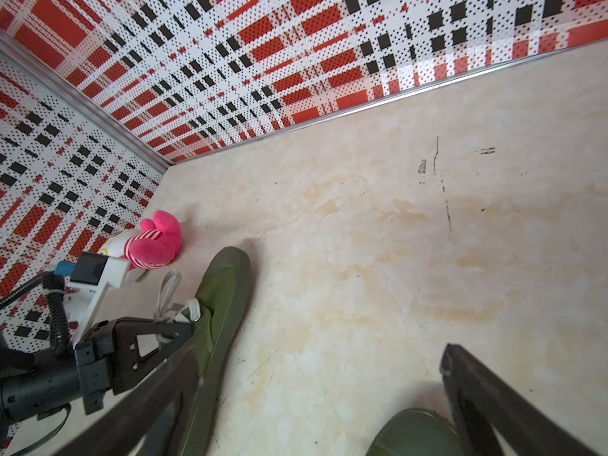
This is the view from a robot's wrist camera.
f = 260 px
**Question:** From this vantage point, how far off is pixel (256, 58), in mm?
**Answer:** approximately 489 mm

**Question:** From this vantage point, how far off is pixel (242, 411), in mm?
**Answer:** approximately 317 mm

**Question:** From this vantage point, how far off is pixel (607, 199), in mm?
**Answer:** approximately 232 mm

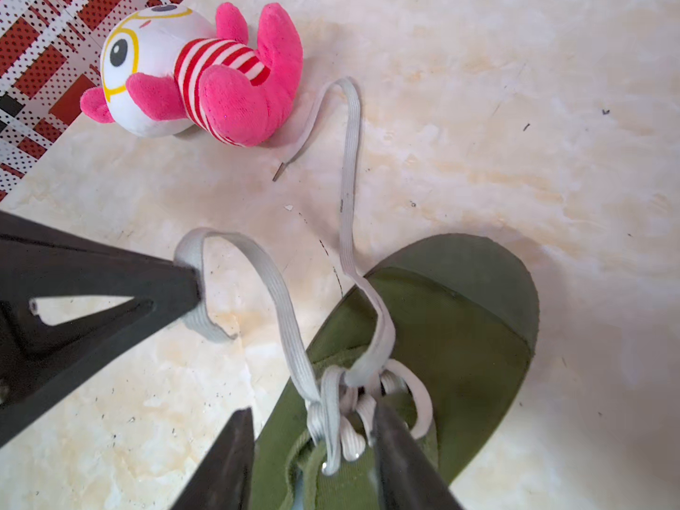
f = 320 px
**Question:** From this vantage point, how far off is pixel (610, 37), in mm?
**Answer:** approximately 261 mm

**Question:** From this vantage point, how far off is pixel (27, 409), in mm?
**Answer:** approximately 96 mm

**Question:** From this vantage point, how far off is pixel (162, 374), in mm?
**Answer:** approximately 243 mm

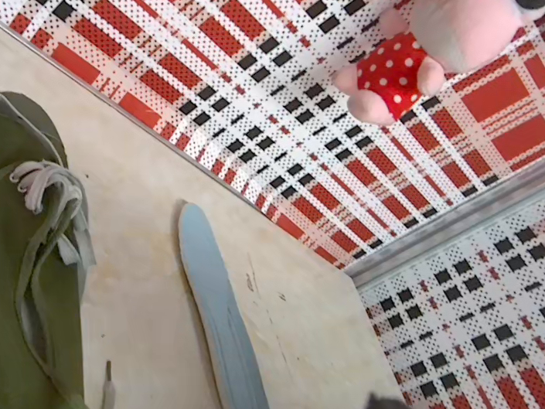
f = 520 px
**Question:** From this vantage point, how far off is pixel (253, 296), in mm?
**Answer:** approximately 657 mm

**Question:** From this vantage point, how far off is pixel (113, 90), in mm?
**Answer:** approximately 642 mm

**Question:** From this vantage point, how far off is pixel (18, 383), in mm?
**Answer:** approximately 256 mm

